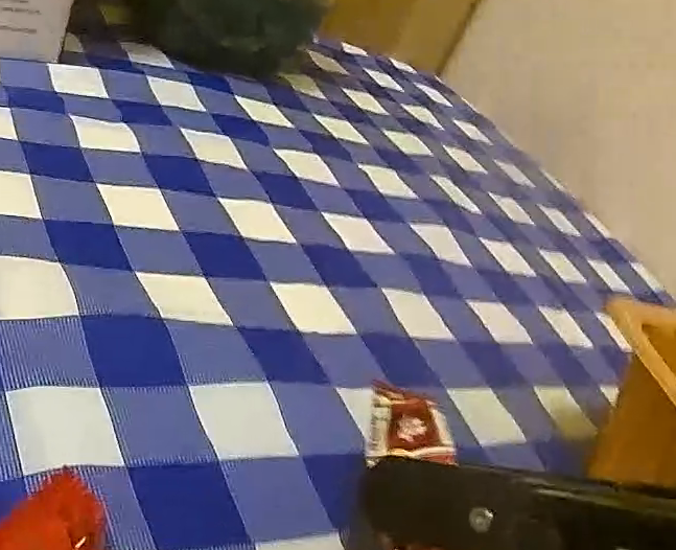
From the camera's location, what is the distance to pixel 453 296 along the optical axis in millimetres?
357

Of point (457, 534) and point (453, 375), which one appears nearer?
point (457, 534)

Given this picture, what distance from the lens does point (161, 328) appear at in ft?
0.794

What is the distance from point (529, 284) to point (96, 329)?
0.842ft

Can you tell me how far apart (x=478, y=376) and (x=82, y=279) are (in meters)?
0.159

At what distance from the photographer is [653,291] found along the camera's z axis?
51.6cm

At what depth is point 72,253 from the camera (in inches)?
9.93

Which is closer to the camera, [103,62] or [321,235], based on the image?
[321,235]

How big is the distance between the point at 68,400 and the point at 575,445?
207 millimetres

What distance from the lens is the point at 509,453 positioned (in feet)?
0.918

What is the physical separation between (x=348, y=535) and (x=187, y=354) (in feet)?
0.246

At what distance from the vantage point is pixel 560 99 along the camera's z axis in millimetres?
615

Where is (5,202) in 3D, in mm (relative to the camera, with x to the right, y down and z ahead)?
(-115, -28, 258)

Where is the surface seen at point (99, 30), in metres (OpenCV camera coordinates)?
(-0.132, -0.147, 0.430)

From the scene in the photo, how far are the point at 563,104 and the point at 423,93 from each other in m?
0.116

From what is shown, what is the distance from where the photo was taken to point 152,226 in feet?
0.942

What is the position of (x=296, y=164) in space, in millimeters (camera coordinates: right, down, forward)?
(-20, -56, 392)

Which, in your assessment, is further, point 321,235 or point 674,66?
point 674,66

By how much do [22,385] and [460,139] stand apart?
0.430m

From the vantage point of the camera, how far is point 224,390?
0.232m

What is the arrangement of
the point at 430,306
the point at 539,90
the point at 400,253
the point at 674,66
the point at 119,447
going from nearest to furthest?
1. the point at 119,447
2. the point at 430,306
3. the point at 400,253
4. the point at 674,66
5. the point at 539,90

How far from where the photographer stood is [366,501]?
0.592ft

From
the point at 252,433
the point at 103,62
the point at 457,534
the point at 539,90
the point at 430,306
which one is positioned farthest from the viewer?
the point at 539,90
